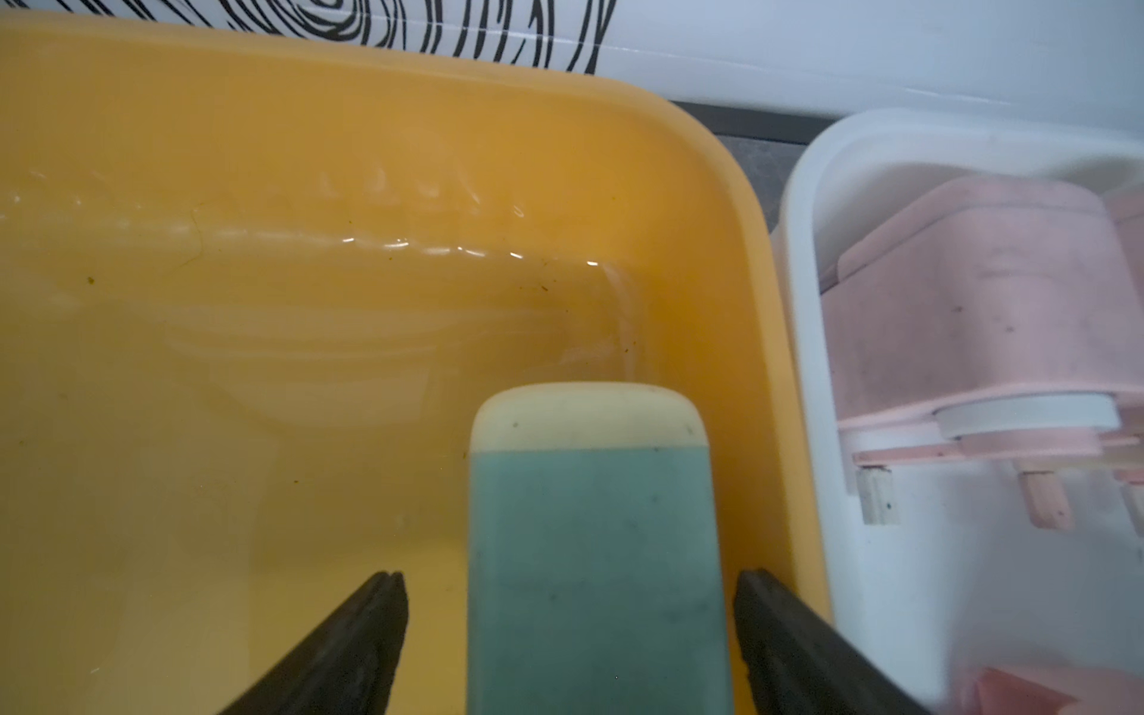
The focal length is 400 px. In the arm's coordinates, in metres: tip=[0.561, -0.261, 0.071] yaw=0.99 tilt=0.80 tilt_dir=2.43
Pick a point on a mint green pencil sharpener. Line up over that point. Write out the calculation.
Mint green pencil sharpener: at (594, 558)
Spot straight below the gripper: (568, 587)
Error right in the image ≈ 0.002 m
Error up in the image ≈ 0.008 m
Image right, in the arm's axes = (cos(yaw), sin(yaw)) = (cos(0.99), sin(0.99)) = (0.549, 0.836)
Image up, in the arm's axes = (-sin(yaw), cos(yaw)) = (-0.836, 0.549)
Move = error right × image right + error up × image up = 0.002 × (0.549, 0.836) + 0.008 × (-0.836, 0.549) = (-0.006, 0.006) m
New position = tip + move = (0.561, -0.261) + (-0.006, 0.006) = (0.555, -0.255) m
Distance to move = √((-0.006)² + 0.006²) = 0.008 m
Lined up already (within 0.02 m)? 0.008 < 0.02, so yes
